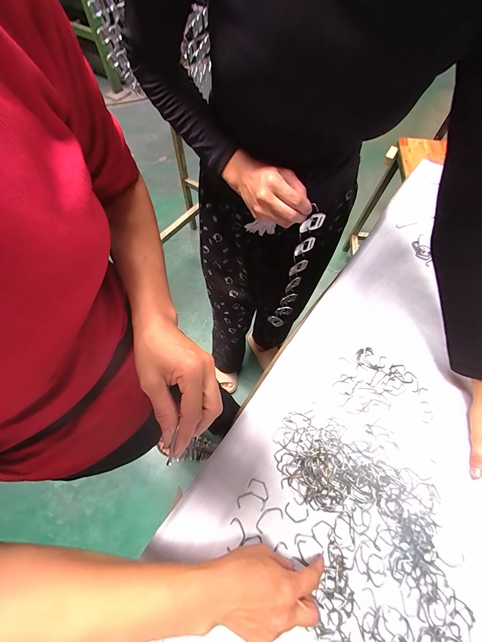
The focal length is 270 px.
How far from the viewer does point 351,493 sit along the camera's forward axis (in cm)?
36.1

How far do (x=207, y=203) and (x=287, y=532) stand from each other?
543 mm

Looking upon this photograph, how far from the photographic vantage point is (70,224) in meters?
0.17

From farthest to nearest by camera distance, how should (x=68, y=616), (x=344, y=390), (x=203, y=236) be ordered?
(x=203, y=236)
(x=344, y=390)
(x=68, y=616)

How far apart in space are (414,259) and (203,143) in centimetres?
46.6

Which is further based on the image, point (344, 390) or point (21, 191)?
point (344, 390)

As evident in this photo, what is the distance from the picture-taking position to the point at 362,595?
31.9 cm

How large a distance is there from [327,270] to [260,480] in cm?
133.9

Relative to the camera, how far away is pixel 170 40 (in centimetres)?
32.9

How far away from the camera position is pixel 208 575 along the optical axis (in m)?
0.25

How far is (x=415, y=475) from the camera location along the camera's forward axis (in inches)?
14.76

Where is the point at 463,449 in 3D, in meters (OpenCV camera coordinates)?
(0.323, 0.186, 0.386)

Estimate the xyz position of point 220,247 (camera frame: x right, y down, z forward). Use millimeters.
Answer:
(-44, -161, 582)

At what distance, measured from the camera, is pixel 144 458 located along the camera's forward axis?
3.454 feet

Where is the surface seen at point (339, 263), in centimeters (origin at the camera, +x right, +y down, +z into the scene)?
(58.4, -34.1, 158.2)

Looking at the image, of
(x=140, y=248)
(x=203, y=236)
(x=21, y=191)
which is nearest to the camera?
(x=21, y=191)

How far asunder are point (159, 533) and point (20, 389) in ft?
0.90

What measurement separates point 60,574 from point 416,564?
15.49 inches

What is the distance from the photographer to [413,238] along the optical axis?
0.56m

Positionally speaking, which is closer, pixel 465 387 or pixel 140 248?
pixel 140 248

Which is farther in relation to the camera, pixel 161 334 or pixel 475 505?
pixel 475 505

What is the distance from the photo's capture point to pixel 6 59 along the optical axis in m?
0.14

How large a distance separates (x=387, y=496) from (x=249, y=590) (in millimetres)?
218
